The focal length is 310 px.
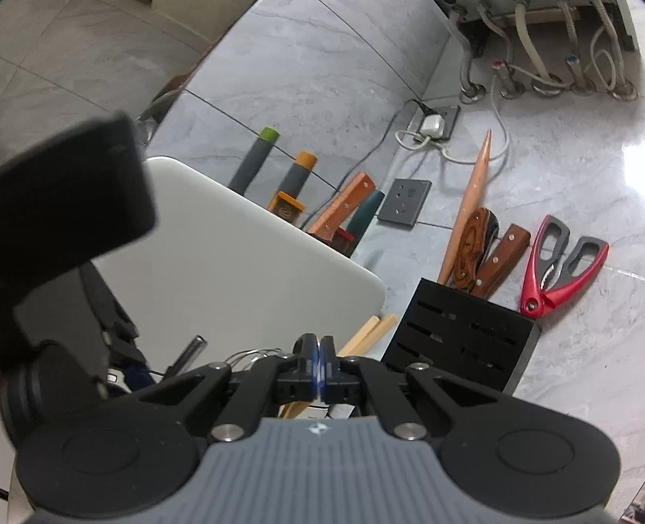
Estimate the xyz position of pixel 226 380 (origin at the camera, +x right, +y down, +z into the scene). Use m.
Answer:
(-0.028, 0.034, 0.082)

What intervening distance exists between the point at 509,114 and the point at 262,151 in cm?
39.9

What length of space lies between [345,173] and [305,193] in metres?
0.086

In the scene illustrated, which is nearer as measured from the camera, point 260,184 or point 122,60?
point 260,184

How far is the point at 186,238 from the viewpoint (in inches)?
10.52

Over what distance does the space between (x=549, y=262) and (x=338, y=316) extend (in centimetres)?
26.9

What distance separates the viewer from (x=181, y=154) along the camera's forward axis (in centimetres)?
36.9

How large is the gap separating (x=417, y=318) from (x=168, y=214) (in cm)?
28.8

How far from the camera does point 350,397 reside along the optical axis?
0.089 m

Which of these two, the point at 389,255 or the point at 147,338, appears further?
the point at 389,255

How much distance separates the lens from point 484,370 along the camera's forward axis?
0.862 ft

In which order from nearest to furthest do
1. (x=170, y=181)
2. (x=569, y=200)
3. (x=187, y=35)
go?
1. (x=170, y=181)
2. (x=569, y=200)
3. (x=187, y=35)

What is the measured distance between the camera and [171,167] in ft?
0.808

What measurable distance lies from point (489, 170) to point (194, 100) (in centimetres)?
43.3

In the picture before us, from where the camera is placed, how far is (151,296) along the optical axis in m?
0.259

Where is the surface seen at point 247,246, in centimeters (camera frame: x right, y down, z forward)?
(-7.5, -1.6, 30.3)

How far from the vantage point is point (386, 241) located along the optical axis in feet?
1.657

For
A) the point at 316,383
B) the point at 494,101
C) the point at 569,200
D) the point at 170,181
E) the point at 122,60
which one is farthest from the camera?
the point at 122,60

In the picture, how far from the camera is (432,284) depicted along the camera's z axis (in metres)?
0.351

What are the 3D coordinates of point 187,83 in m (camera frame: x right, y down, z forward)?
(-0.188, -0.250, 0.352)

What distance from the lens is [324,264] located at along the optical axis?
36.1 centimetres

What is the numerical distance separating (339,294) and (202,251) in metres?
0.178

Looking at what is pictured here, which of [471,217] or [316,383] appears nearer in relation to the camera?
[316,383]
